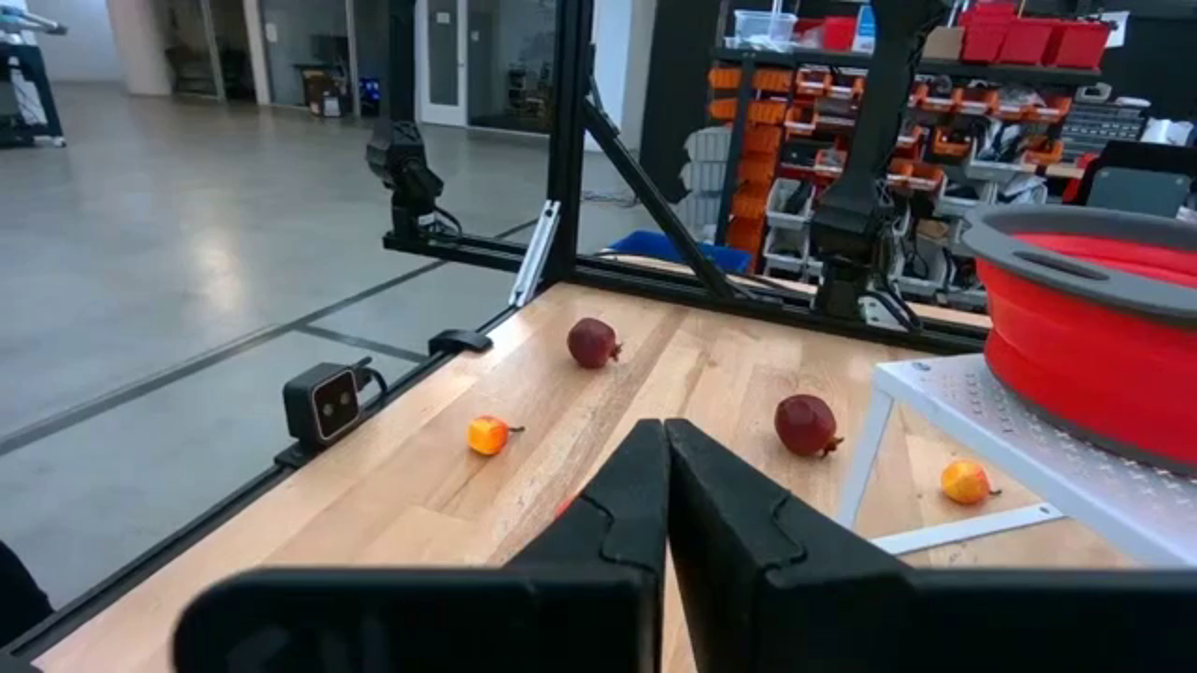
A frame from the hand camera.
How wide is the dark red pomegranate at (591,335), for grasping purposes in mm? Return JSON.

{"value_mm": 48}

What distance is the small orange fruit at (962,479) from the camera at in mm? Return JSON.

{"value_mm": 440}

